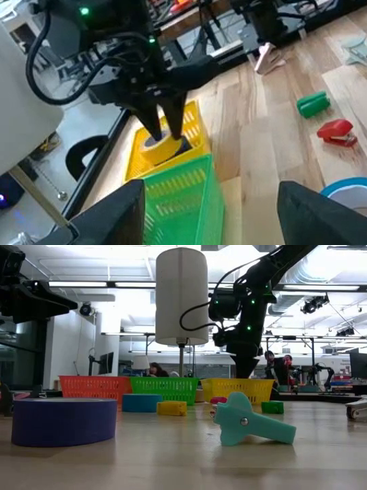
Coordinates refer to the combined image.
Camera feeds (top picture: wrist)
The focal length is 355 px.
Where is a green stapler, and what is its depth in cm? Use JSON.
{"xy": [313, 105], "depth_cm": 44.5}
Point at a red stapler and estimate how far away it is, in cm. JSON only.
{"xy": [337, 135], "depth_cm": 36.9}
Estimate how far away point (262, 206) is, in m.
0.362
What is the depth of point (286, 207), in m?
0.099
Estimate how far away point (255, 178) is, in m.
0.406
